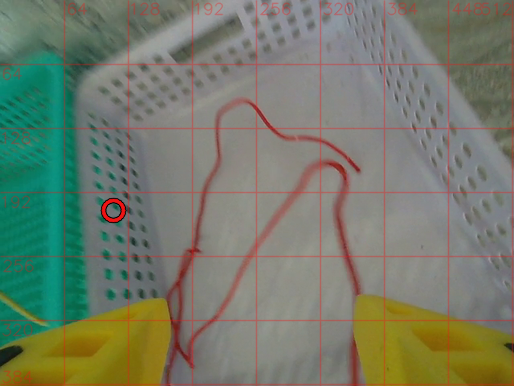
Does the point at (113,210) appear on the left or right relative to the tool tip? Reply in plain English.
I'd say left.

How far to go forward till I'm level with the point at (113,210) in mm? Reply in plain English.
That'd be 155 millimeters.

